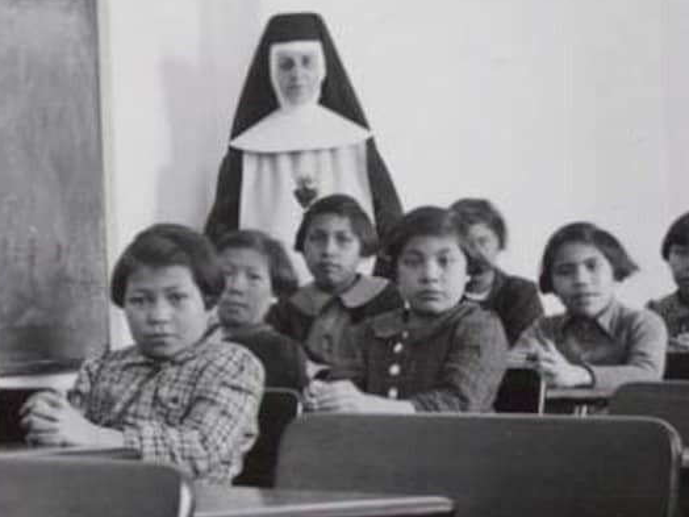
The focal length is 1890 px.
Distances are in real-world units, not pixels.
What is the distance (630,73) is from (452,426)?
6143 mm

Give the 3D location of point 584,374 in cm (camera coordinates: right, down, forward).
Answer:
(59, 28, 464)

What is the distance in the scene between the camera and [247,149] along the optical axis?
18.5 ft

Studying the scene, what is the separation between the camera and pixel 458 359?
404cm

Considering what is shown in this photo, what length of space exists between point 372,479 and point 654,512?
329mm

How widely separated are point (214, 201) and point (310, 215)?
1.80 feet

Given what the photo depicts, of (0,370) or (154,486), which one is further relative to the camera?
(0,370)

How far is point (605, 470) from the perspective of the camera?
5.72 feet

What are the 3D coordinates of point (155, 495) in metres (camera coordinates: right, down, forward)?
(-0.13, 0.16, 1.30)

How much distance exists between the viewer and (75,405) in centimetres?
349

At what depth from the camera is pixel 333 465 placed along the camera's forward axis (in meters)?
1.95

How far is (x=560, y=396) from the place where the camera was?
4.39 m

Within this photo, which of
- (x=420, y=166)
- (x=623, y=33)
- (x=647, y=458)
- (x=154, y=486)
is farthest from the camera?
(x=623, y=33)

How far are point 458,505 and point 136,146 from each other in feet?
12.9

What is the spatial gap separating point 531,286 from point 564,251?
1.61ft

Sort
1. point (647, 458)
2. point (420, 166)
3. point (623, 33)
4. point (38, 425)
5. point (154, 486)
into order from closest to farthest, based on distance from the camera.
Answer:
point (154, 486) → point (647, 458) → point (38, 425) → point (420, 166) → point (623, 33)

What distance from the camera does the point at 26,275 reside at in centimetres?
525

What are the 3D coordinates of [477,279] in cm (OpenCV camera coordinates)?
(40, 6, 565)

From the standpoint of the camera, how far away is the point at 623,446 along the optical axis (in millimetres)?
1736

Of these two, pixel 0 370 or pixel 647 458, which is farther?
pixel 0 370

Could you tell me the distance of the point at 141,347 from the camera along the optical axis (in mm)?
3385

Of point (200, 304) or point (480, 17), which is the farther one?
point (480, 17)

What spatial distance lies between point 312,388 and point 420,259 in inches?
27.8
